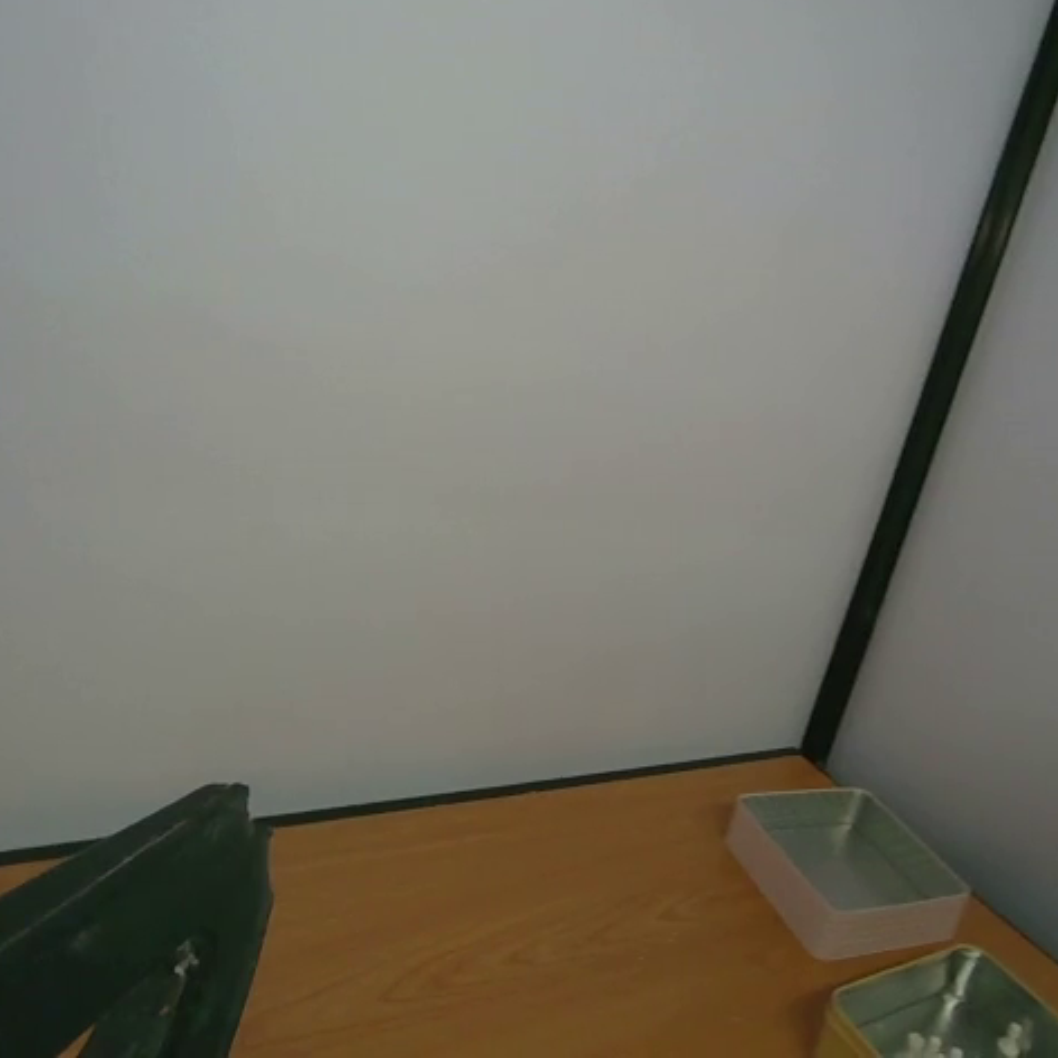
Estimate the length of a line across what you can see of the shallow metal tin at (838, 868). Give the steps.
True size ≈ 19.4 cm
Edges: (764, 794), (914, 945)
Size in the image = √((914 - 764)² + (945 - 794)²) = 213 px
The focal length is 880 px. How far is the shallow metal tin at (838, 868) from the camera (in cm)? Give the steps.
Depth = focal length × true size / size in the image = 880 × 19.4 / 213 = 80.2 cm
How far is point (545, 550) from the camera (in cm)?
83.4
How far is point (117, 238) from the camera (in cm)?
56.2
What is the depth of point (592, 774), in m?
0.97
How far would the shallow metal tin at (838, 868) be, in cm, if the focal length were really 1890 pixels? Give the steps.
Depth = focal length × true size / size in the image = 1890 × 19.4 / 213 = 172.1 cm
